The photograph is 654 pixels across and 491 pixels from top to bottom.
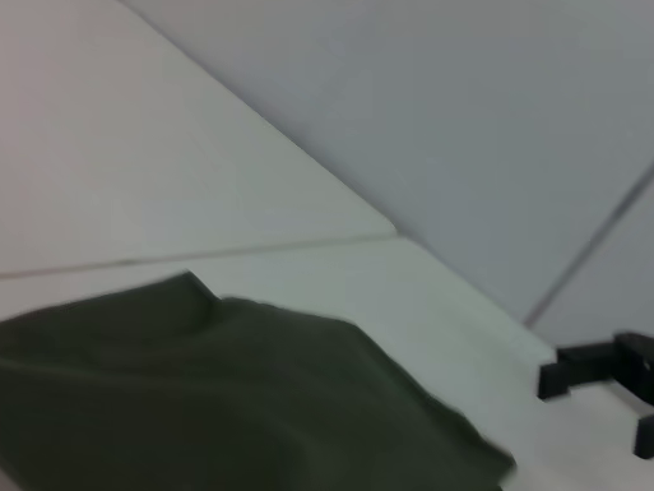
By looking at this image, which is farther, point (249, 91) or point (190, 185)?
point (249, 91)

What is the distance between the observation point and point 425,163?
2.965 feet

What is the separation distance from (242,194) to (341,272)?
122 mm

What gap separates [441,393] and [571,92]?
0.38m

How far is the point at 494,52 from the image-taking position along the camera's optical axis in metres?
0.85

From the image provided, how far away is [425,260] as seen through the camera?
0.87m

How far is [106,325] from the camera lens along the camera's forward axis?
17.72 inches

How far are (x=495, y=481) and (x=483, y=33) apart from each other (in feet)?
1.71

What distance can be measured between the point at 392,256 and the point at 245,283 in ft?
0.88

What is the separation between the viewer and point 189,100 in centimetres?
89.9

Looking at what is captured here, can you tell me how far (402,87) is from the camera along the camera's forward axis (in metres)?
0.91

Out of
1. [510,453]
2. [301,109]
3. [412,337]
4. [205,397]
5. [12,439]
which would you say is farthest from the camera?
[301,109]

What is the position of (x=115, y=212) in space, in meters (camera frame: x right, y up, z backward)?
(-0.155, 0.024, -0.572)

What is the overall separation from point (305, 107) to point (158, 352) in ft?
1.92

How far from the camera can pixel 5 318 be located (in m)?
0.41

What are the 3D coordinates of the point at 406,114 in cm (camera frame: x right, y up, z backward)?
(9.2, 15.4, -91.2)

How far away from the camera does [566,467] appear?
618 mm

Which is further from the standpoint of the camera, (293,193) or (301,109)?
(301,109)

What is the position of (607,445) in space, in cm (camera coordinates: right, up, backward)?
(25.4, -18.2, -70.2)

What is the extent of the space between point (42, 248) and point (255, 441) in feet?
0.60

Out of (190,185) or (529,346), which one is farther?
(529,346)

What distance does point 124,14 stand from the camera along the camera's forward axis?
1.06 m

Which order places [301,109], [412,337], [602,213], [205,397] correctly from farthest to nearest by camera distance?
[301,109] → [602,213] → [412,337] → [205,397]
